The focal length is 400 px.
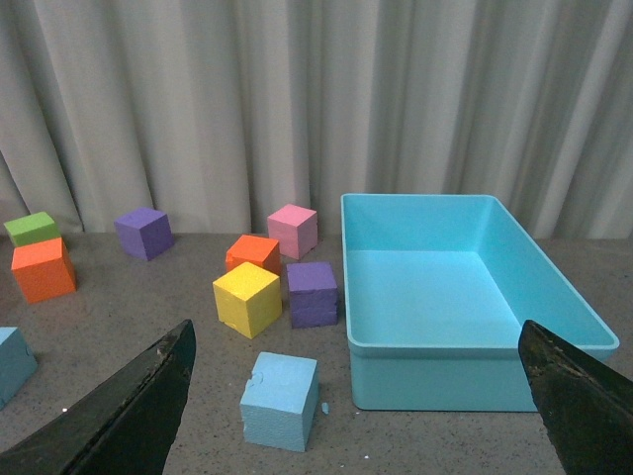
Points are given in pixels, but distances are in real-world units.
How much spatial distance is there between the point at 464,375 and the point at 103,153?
2.030ft

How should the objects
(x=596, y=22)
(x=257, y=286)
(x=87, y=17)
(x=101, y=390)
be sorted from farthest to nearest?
(x=596, y=22) > (x=87, y=17) > (x=257, y=286) > (x=101, y=390)

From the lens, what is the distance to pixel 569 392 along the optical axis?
0.08 meters

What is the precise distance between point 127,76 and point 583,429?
2.306 feet

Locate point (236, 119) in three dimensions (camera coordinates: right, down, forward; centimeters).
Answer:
(-13.1, -20.1, 64.1)

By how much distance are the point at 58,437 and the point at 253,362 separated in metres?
0.41

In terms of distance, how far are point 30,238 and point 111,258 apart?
0.12 meters

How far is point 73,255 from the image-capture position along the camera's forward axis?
0.66 m

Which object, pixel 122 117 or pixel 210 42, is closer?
pixel 210 42

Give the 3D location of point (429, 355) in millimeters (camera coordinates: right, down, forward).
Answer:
(99, 100, 345)

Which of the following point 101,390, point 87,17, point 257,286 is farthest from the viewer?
point 87,17

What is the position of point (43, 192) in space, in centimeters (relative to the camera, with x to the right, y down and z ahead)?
(-47.6, -8.7, 67.7)

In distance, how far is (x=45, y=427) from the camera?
6.4cm

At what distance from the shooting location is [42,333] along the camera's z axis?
499 millimetres

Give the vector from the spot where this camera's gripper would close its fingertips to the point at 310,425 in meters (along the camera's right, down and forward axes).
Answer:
(-0.015, 0.153, 0.277)

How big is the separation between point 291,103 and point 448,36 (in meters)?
0.26

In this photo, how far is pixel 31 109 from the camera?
24.23 inches

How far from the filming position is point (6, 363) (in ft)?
1.34

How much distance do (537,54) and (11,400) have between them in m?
0.81

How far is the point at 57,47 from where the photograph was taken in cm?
55.0

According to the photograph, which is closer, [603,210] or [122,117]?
[122,117]

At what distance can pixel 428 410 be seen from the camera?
1.292 feet

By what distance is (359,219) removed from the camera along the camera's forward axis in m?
0.64

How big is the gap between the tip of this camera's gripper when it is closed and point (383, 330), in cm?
41.7

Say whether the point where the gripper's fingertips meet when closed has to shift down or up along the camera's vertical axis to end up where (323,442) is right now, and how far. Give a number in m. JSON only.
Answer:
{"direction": "down", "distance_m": 0.168}

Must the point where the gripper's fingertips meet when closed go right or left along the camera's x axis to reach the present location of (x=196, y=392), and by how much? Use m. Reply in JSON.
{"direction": "left", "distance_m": 0.138}

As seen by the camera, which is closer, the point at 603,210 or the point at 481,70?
the point at 481,70
